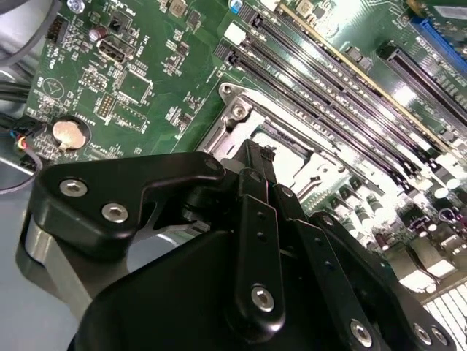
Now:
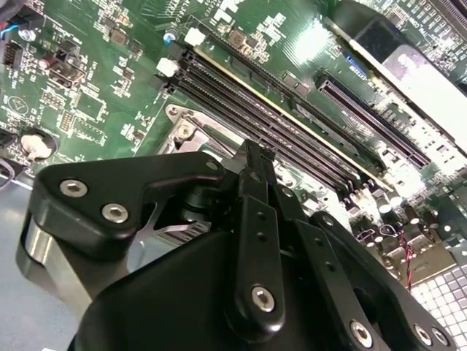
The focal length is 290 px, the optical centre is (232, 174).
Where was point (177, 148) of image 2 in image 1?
[228, 132]
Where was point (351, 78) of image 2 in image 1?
[416, 50]
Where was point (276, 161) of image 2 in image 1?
[331, 144]
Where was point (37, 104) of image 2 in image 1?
[75, 86]
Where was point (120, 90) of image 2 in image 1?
[170, 67]
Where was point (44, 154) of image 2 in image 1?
[76, 144]
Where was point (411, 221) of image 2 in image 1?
out of view
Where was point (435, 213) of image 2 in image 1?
out of view
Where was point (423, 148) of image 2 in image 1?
out of view
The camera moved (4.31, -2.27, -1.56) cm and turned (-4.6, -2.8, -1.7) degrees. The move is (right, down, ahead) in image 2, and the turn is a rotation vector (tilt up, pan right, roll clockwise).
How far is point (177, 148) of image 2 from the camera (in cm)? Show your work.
In image 1: (228, 132)
Lens distortion: small
Corrected for the turn = (228, 132) rotated by (4.6, 2.8, 1.7) degrees = (244, 108)
Parallax in x = 244 − 177 = 67 px
Pixels from centre = 244 − 232 = 12 px
Depth = (focal length × move right − pixels from centre × move ahead) / parallax = (290 × 4.31 − 12 × (-1.56)) / 67 = (1249.9 − (-18.72)) / 67 = 1268.62 / 67 = 18.9 cm
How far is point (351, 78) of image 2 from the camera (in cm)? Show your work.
In image 1: (416, 50)
Lens distortion: small
Corrected for the turn = (416, 50) rotated by (4.6, 2.8, 1.7) degrees = (449, 23)
Parallax in x = 449 − 351 = 98 px
Pixels from centre = 449 − 232 = 217 px
Depth = (focal length × move right − pixels from centre × move ahead) / parallax = (290 × 4.31 − 217 × (-1.56)) / 98 = (1249.9 − (-338.52)) / 98 = 1588.42 / 98 = 16.2 cm
